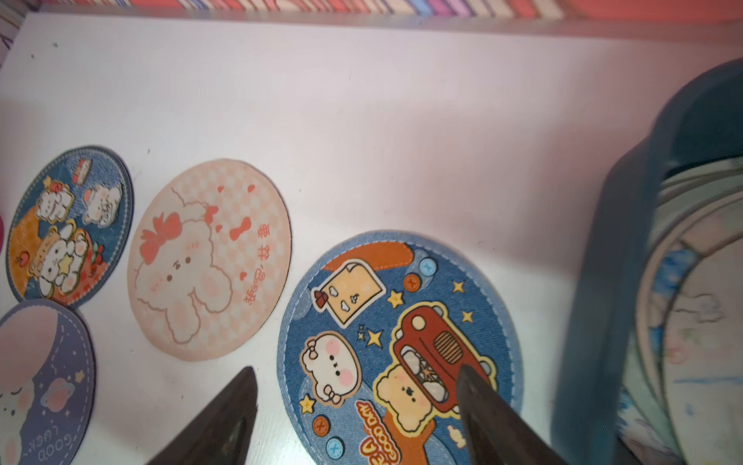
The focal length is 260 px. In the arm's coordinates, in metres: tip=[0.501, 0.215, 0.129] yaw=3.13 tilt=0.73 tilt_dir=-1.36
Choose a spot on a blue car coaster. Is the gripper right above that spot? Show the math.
Blue car coaster: pixel (398, 322)
Spot straight below the gripper: (388, 340)
Error right in the image ≈ 0.008 m
Error up in the image ≈ 0.013 m
Image right, in the arm's axes = (cos(yaw), sin(yaw)) = (cos(3.13), sin(3.13)) = (-1.000, 0.012)
Image up, in the arm's axes = (-sin(yaw), cos(yaw)) = (-0.012, -1.000)
Move = error right × image right + error up × image up = 0.008 × (-1.000, 0.012) + 0.013 × (-0.012, -1.000) = (-0.008, -0.013) m
Target = tip + move = (0.501, 0.215) + (-0.008, -0.013) = (0.493, 0.202) m
Distance to move = √((-0.008)² + (-0.013)²) = 0.015 m
Lined up (within 0.02 m)? 0.015 < 0.02, so yes
